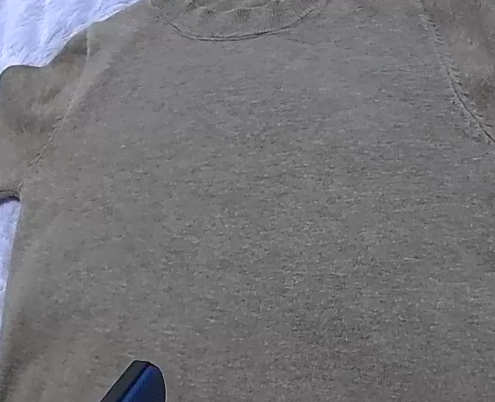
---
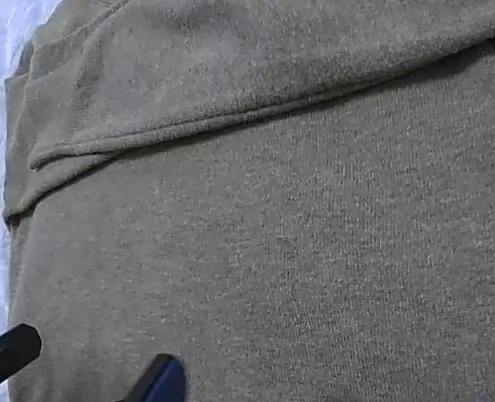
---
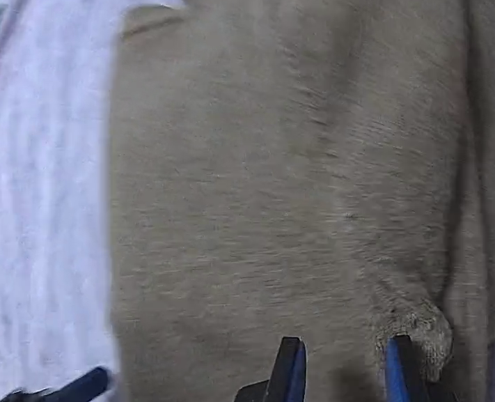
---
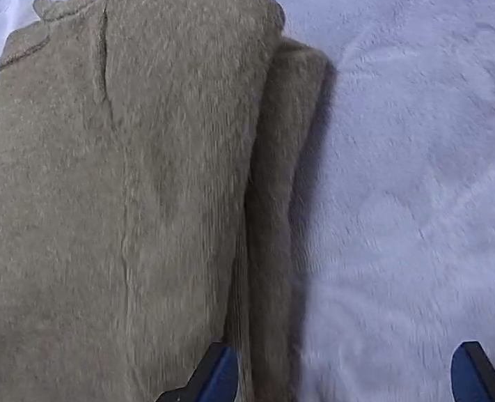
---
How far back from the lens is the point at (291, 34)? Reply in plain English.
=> Seen from the camera, the point at (291, 34) lies at a depth of 17.0 cm.
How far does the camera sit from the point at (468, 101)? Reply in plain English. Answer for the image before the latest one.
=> The distance from the camera to the point at (468, 101) is 14.3 cm.
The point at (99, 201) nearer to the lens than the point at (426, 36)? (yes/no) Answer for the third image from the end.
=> no
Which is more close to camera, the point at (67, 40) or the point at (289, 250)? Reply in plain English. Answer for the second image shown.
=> Measured from the camera, the closer of the point at (67, 40) and the point at (289, 250) is the point at (289, 250).
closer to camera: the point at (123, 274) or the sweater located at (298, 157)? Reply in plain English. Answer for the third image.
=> Out of the point at (123, 274) and the sweater located at (298, 157), closest to the camera is the sweater located at (298, 157).
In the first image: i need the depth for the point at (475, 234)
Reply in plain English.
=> From where the picture was taken, the point at (475, 234) is about 24.4 cm away.
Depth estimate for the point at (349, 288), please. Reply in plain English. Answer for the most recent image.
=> From the lens, the point at (349, 288) is about 15.0 cm away.
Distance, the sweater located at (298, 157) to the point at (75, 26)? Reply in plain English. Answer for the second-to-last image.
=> The 3D distance between the sweater located at (298, 157) and the point at (75, 26) comes to 42.6 cm.
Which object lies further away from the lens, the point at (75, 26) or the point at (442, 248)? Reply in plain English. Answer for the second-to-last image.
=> When the point at (75, 26) and the point at (442, 248) are compared by camera distance, the farther is the point at (75, 26).
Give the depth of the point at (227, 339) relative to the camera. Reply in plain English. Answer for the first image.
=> In camera coordinates, the point at (227, 339) has a depth of 27.3 cm.
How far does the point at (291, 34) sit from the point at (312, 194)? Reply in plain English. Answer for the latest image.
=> distance from the point at (312, 194) to the point at (291, 34) is roughly 6.9 cm
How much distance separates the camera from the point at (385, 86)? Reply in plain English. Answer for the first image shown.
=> The point at (385, 86) sits 30.7 cm from the camera.
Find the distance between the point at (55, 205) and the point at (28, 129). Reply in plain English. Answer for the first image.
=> Measured point to point, the point at (55, 205) and the point at (28, 129) are 11.3 cm apart.
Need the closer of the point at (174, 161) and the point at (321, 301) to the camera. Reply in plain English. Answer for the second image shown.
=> Between the point at (174, 161) and the point at (321, 301), the one that comes first in depth is the point at (321, 301).
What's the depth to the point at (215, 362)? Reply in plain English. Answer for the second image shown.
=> The photo places the point at (215, 362) at a depth of 20.8 cm.
